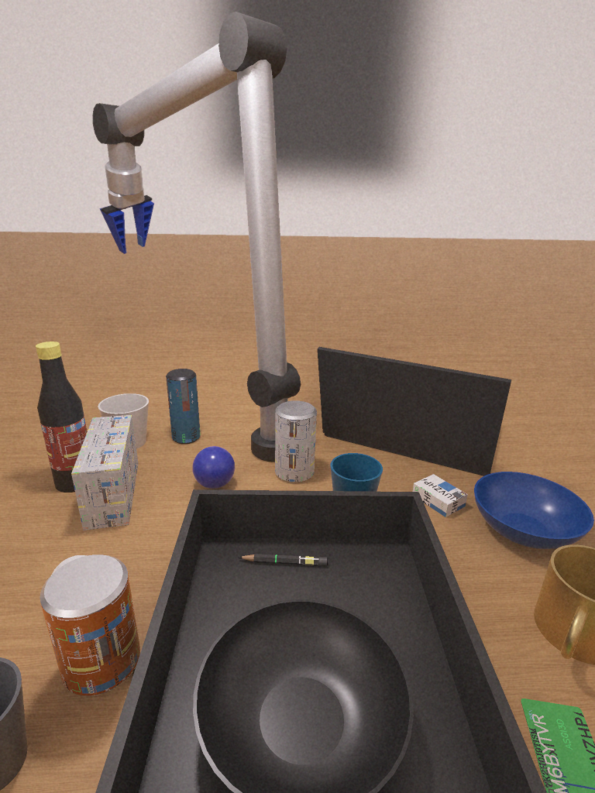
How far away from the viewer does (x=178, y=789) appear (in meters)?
0.371

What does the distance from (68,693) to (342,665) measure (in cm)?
26.2

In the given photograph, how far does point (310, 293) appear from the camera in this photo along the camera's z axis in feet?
7.042

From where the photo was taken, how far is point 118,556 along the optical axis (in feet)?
1.985

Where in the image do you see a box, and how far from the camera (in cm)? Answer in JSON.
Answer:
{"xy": [106, 472], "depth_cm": 62.1}

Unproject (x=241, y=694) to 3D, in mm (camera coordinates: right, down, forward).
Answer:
(-52, 276, 432)

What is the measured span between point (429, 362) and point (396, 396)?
59.1 cm

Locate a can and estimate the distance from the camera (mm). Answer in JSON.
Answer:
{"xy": [295, 441], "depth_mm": 728}

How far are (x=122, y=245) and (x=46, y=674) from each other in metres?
0.806

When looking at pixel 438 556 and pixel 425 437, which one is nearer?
pixel 438 556

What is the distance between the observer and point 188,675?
1.499ft

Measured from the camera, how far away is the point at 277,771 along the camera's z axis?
0.379 metres

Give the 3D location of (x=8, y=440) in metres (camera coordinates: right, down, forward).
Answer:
(-0.539, 0.082, 0.870)

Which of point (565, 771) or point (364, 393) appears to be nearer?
point (565, 771)

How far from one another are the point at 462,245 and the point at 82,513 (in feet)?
14.356

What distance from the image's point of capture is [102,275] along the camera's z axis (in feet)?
8.075

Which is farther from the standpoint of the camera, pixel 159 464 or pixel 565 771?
pixel 159 464

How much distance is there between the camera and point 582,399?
1103mm

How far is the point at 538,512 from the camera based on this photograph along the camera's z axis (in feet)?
2.288
